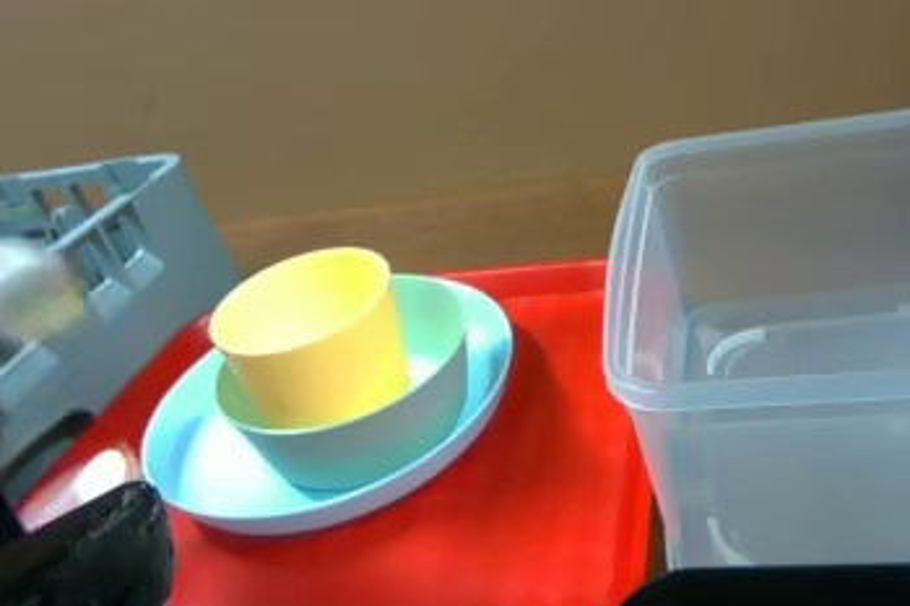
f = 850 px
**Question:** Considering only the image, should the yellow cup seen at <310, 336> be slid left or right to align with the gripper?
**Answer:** right

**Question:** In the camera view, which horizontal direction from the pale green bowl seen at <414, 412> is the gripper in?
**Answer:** right

